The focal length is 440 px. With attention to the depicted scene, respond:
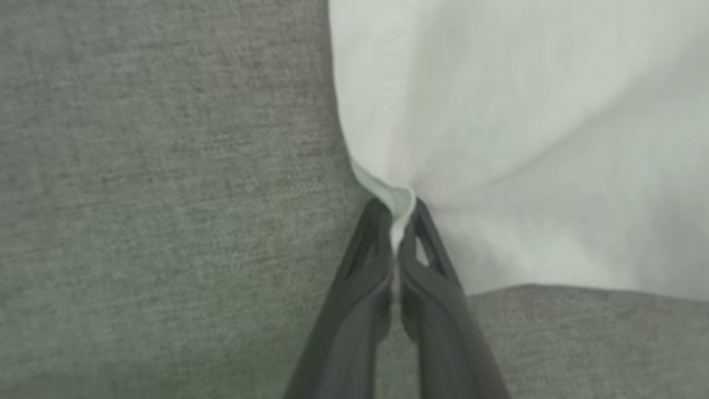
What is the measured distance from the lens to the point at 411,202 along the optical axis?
89mm

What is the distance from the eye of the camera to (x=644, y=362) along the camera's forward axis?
10.3cm

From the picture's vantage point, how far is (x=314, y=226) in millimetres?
89

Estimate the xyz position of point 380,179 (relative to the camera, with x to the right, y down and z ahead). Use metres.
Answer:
(0.006, -0.004, 0.090)

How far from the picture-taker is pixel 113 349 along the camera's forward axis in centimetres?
9.0

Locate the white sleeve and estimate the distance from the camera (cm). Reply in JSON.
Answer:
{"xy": [593, 98], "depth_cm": 9.1}

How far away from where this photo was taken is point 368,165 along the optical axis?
0.09m

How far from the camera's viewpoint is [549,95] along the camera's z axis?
3.54 inches

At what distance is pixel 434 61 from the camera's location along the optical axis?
0.287ft

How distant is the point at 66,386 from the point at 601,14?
13.7 cm

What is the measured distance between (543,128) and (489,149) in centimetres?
1.3

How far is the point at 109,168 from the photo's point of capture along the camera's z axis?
0.275ft

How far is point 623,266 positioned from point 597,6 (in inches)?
2.34

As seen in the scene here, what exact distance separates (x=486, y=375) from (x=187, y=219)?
0.201ft

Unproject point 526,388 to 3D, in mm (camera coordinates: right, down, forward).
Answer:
(41, 45, 101)
